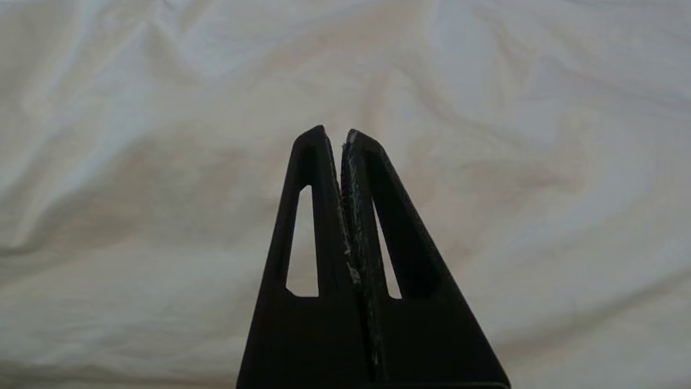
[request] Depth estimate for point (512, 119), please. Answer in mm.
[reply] In camera coordinates, point (512, 119) has a depth of 314 millimeters.
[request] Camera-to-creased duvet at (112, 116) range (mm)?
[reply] From the lens, the creased duvet at (112, 116) is about 290 millimeters away.
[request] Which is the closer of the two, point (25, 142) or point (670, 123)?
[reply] Measured from the camera, the closer of point (25, 142) and point (670, 123) is point (25, 142).
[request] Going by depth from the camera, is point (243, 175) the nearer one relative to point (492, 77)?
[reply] Yes.
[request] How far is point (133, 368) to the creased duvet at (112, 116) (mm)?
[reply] The distance from point (133, 368) to the creased duvet at (112, 116) is 143 millimeters.
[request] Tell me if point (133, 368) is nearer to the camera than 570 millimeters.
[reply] Yes.
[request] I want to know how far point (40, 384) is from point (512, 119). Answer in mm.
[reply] Point (512, 119) lies at a distance from point (40, 384) of about 321 millimeters.
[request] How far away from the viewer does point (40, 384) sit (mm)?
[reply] Point (40, 384) lies at roughly 288 millimeters from the camera.
